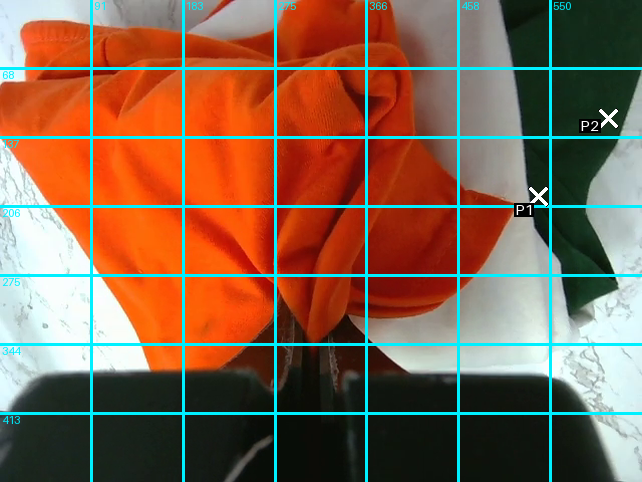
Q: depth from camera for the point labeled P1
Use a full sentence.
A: Looking through the camera, the point labeled P1 is about 17.6 cm away.
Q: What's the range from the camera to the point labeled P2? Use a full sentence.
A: The depth at the point labeled P2 is 16.5 cm.
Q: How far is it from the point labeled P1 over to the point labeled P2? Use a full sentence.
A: The real-world distance between the point labeled P1 and the point labeled P2 is approximately 4.1 cm.
